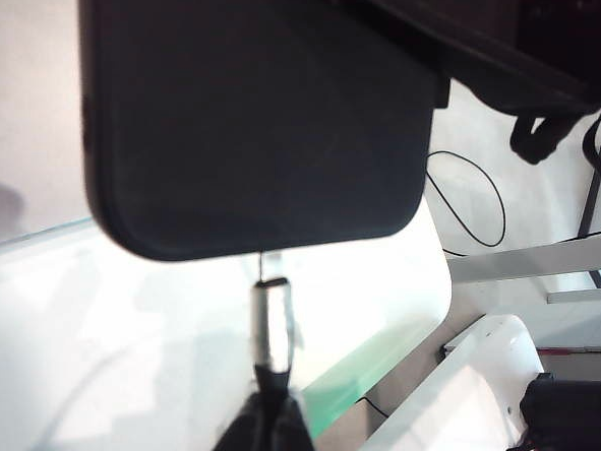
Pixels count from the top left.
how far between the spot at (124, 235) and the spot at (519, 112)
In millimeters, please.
112 millimeters
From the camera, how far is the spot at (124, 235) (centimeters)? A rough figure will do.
Around 8 centimeters.
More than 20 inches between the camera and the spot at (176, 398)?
No
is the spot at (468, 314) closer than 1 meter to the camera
No
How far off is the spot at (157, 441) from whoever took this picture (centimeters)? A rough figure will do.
Close to 26 centimeters.
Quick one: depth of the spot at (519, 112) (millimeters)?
I'd estimate 132 millimeters.
